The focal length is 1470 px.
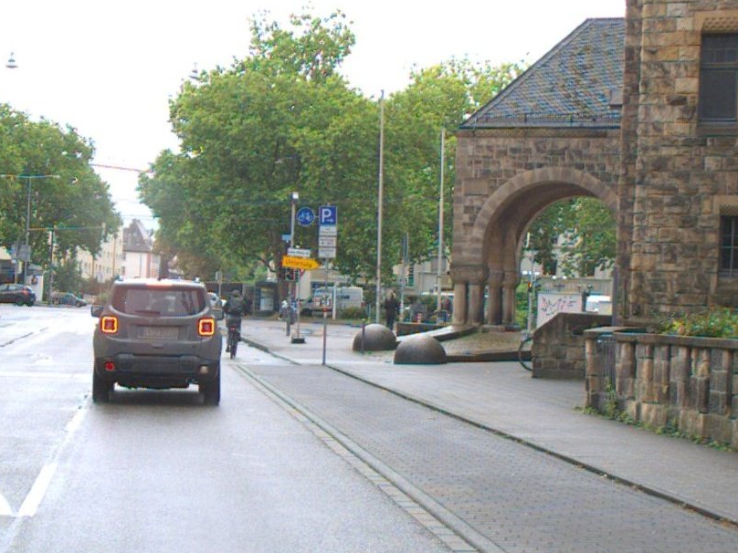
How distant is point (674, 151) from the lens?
24.5 metres

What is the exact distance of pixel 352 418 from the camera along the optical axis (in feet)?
60.3

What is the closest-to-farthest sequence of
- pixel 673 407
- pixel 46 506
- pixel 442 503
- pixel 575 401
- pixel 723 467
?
1. pixel 46 506
2. pixel 442 503
3. pixel 723 467
4. pixel 673 407
5. pixel 575 401

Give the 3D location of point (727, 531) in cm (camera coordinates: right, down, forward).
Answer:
(241, 165, 1030)

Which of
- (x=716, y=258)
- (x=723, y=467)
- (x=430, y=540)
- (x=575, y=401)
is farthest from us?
(x=716, y=258)

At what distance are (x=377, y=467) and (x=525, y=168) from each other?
35.5m

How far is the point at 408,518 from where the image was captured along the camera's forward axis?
1028cm

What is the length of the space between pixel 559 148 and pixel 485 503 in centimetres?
3766

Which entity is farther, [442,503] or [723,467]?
[723,467]

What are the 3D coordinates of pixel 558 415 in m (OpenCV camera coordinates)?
(2.42, 1.72, 19.39)

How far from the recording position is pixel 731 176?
23941 millimetres

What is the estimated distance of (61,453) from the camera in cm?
1326

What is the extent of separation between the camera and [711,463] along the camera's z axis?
46.2ft

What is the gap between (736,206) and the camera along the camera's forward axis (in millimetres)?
24348

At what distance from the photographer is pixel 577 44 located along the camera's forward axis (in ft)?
165

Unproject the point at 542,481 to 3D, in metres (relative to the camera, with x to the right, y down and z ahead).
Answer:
(1.45, 1.66, 12.75)

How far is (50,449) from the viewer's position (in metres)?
13.7

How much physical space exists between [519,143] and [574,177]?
2005 mm

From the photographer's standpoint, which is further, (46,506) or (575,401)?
(575,401)

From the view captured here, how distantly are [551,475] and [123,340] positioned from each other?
804 centimetres

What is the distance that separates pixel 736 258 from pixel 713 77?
2837 millimetres

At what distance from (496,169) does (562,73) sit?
3.94m

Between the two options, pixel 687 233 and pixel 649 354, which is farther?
pixel 687 233
